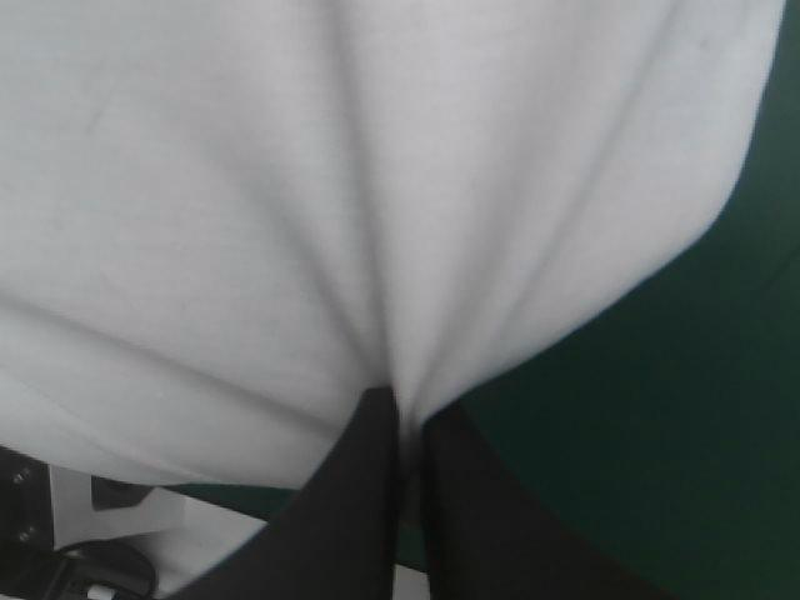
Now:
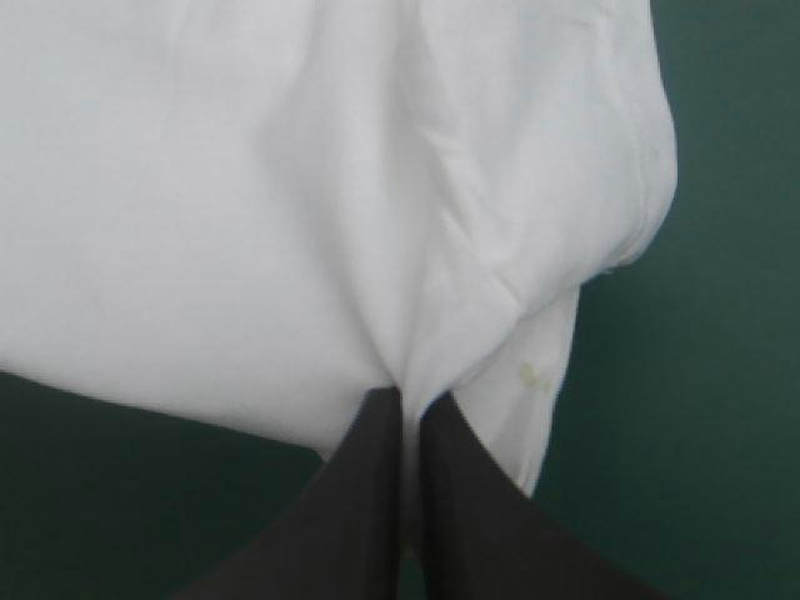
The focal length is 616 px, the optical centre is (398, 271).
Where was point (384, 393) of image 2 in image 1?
on the gripper
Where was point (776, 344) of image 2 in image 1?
out of view
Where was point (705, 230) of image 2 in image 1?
out of view
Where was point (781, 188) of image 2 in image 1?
out of view
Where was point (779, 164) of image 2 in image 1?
out of view
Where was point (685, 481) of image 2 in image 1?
out of view
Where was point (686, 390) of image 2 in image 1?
out of view
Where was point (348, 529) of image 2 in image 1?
on the gripper
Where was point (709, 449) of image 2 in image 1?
out of view
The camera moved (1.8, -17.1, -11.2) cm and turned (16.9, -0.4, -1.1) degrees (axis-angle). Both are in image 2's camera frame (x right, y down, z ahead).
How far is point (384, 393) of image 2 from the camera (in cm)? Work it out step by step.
In image 1: it moves with the camera, so can't triangulate
Depth: about 11.5 cm
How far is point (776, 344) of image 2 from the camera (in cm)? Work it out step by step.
In image 1: out of view, so can't triangulate
Depth: about 20.8 cm
